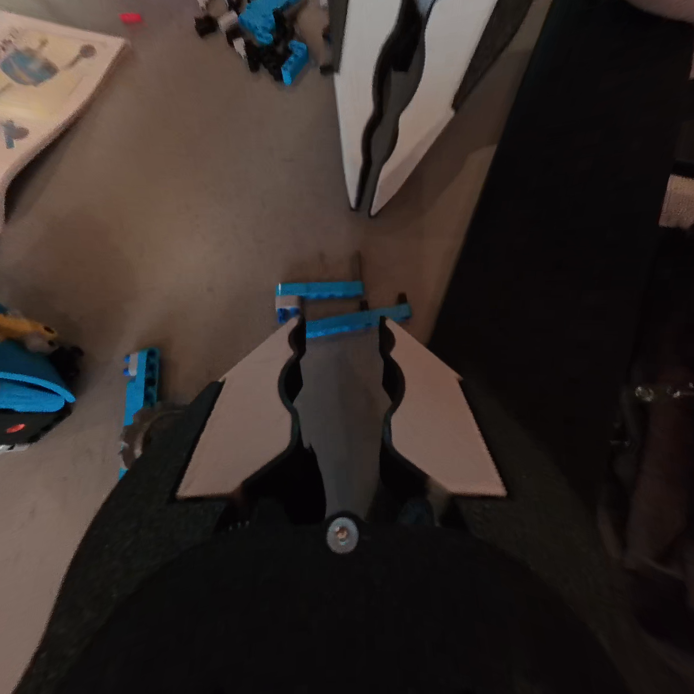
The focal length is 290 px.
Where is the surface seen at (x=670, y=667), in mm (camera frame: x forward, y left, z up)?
(178, -198, -196)

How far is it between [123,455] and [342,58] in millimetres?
216

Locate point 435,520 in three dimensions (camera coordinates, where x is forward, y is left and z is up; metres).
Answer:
(0.065, -0.020, -0.039)

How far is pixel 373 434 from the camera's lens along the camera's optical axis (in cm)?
16.6

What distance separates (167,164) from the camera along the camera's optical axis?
21.2 centimetres

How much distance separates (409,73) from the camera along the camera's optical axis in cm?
23.1

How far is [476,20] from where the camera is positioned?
125 millimetres

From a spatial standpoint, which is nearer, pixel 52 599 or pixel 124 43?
pixel 52 599

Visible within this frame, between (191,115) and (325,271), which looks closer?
(325,271)

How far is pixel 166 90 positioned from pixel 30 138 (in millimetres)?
101

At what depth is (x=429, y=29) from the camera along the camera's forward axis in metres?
0.13

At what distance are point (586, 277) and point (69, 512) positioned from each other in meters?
0.31

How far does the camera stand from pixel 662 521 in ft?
0.61

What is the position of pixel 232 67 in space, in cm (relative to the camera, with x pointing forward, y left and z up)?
(23.2, 9.1, 22.2)

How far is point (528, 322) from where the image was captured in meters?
0.16

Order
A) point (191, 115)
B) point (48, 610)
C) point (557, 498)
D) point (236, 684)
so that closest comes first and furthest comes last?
point (236, 684) < point (557, 498) < point (48, 610) < point (191, 115)

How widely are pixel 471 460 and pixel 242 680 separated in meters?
0.06

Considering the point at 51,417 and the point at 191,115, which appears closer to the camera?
the point at 51,417

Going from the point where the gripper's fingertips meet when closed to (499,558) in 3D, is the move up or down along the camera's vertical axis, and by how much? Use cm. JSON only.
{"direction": "down", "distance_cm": 5.0}

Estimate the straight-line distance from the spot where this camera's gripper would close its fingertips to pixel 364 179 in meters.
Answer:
0.09

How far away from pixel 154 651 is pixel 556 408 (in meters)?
0.17

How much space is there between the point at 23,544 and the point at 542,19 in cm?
50.5

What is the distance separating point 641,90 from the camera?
19.1cm

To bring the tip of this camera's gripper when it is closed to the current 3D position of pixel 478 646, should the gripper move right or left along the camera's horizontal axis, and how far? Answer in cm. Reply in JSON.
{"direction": "right", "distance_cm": 1.8}

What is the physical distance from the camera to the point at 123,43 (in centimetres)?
23.4

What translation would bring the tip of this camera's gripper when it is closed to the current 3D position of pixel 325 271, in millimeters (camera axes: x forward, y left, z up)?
(37, 14, 35)

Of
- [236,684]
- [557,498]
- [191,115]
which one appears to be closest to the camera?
[236,684]
